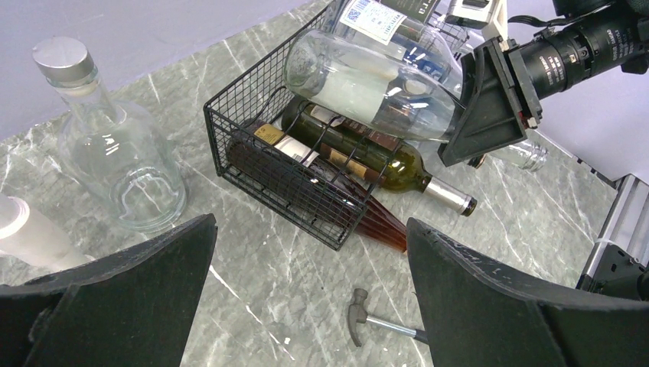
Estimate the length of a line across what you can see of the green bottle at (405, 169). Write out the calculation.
Physical size ≈ 29.1 cm
Endpoints: (282, 115), (476, 200)
Size in the image = √((476 - 282)² + (200 - 115)²) = 212 px
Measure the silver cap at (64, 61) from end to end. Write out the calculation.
Physical size ≈ 3.5 cm
Endpoints: (52, 37), (73, 80)
Size in the image = √((73 - 52)² + (80 - 37)²) = 48 px
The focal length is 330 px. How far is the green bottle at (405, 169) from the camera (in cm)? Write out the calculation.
Distance from the camera = focal length · physical size / size in the image = 330 · 29.1 / 212 = 45.3 cm
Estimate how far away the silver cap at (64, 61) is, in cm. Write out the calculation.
Distance from the camera = focal length · physical size / size in the image = 330 · 3.5 / 48 = 24.1 cm
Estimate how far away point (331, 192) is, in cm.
39.1
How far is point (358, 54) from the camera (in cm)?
38.3
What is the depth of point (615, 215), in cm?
56.6
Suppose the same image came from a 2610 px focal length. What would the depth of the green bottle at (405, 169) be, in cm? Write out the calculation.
Distance from the camera = focal length · physical size / size in the image = 2610 · 29.1 / 212 = 358.3 cm
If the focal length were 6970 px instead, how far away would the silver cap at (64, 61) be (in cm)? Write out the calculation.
Distance from the camera = focal length · physical size / size in the image = 6970 · 3.5 / 48 = 508.2 cm
